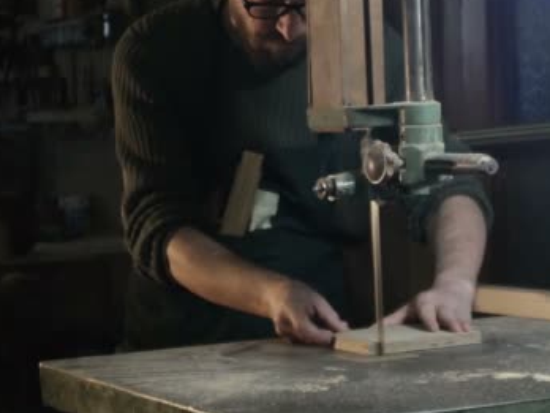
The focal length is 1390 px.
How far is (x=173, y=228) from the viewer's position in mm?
2187

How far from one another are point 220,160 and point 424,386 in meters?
0.93

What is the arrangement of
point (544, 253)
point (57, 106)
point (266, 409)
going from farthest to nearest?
point (57, 106) → point (544, 253) → point (266, 409)

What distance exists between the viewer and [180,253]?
2.15 meters

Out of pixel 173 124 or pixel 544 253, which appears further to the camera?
pixel 544 253

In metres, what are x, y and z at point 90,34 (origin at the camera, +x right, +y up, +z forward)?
(-0.62, 0.58, 4.69)

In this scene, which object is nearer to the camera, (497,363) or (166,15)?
(497,363)

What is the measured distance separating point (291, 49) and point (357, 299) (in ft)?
4.05

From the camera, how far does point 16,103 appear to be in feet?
18.3

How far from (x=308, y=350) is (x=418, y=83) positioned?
387mm

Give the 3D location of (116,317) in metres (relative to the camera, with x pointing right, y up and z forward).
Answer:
(-0.43, -0.30, 3.78)

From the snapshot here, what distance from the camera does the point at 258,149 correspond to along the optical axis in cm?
234

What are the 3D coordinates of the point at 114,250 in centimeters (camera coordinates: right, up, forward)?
(-44, -12, 384)

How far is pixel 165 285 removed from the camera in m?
2.34

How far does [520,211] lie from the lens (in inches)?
119

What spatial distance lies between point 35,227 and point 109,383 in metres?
2.30

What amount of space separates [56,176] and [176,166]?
3100 mm

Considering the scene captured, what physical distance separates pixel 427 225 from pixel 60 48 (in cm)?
304

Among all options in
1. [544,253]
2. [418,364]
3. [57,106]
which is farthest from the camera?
[57,106]

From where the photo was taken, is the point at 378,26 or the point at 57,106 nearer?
the point at 378,26

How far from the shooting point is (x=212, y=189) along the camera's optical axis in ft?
7.78

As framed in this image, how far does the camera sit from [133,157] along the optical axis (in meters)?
2.29

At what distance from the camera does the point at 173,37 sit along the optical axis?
2339 mm
